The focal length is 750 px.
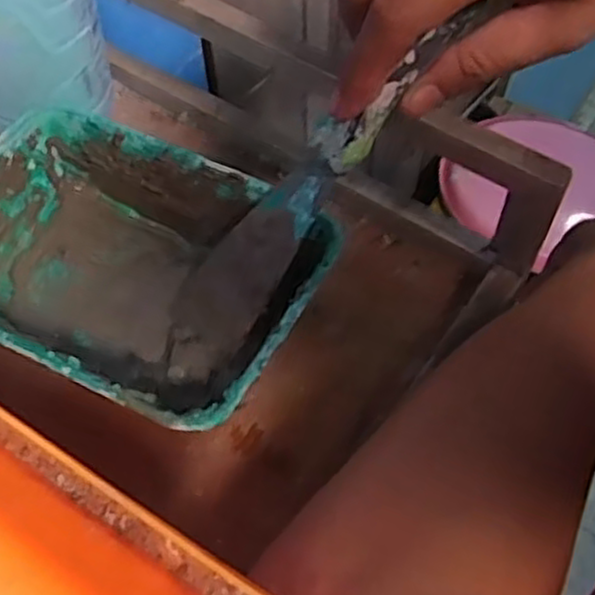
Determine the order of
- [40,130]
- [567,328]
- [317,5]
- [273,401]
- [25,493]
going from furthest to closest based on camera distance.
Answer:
[317,5] → [40,130] → [273,401] → [567,328] → [25,493]

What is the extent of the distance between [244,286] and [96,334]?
75mm

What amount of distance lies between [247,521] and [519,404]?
11.2 centimetres

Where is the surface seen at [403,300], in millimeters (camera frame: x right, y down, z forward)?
(50, 1, 349)

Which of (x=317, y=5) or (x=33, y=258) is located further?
(x=317, y=5)

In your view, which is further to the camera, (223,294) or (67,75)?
(67,75)

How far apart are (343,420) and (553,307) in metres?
0.098

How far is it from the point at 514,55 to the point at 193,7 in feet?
0.497

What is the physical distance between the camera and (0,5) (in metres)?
0.309

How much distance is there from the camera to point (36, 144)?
35.7 cm

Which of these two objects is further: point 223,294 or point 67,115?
point 67,115

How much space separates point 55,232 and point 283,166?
0.120 meters

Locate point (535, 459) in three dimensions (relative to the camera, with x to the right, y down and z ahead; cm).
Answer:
(7.9, 5.4, 24.9)

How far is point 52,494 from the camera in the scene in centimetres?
18.8

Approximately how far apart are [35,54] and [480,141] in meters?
0.201

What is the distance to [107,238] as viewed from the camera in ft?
1.213

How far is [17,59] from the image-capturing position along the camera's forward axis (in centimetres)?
33.6

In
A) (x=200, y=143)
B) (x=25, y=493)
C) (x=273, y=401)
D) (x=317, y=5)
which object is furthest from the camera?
(x=317, y=5)

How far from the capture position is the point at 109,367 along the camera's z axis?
328 millimetres

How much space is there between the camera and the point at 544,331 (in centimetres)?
28.8

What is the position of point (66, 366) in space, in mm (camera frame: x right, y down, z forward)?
(-87, 26, 281)

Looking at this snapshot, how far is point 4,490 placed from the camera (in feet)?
0.574

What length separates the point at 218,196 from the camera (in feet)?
1.110
